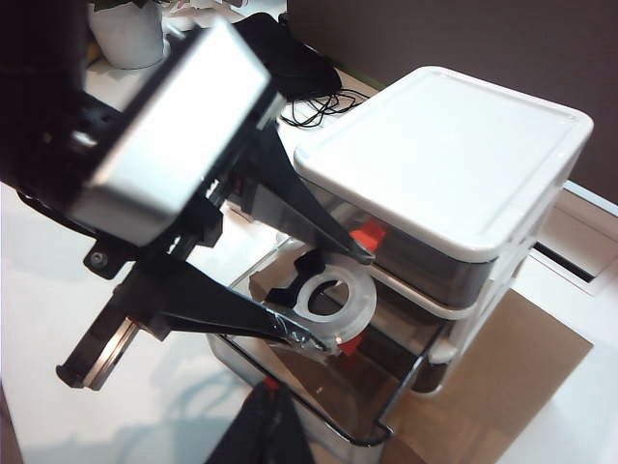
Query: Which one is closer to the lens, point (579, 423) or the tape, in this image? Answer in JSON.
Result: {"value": "tape"}
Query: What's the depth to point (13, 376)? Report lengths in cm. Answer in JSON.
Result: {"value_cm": 42.2}
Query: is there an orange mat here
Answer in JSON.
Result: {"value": false}
